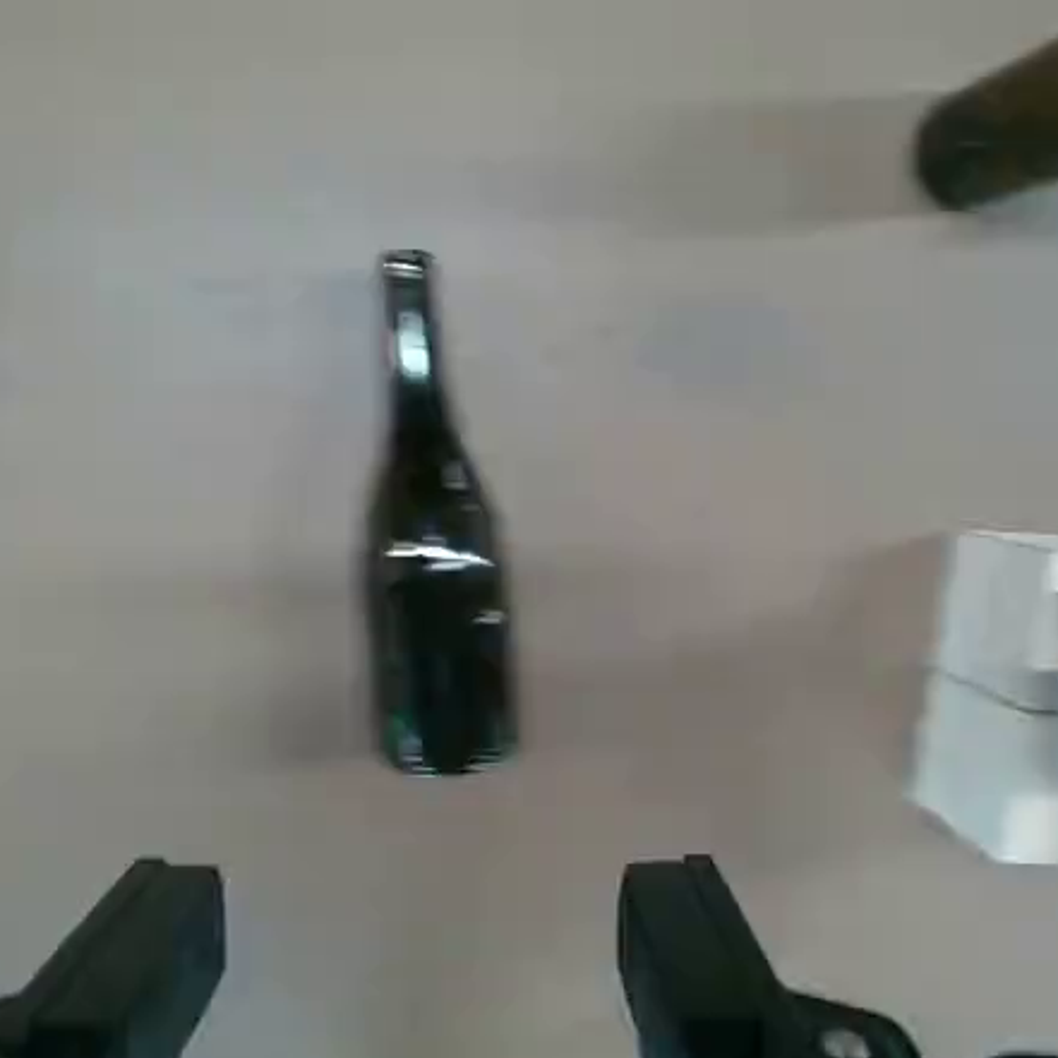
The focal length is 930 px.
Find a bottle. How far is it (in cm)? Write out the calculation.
Location: (440, 612)
Endpoints: (413, 249), (450, 773)
Size in pixels = sqrt((450 - 413)^2 + (773 - 249)^2) = 525 px
True size ≈ 29.3 cm
Depth = focal length * true size / size in pixels = 930 * 29.3 / 525 = 51.9 cm
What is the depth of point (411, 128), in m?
0.538
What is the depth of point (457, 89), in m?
0.538
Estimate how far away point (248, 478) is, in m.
0.563
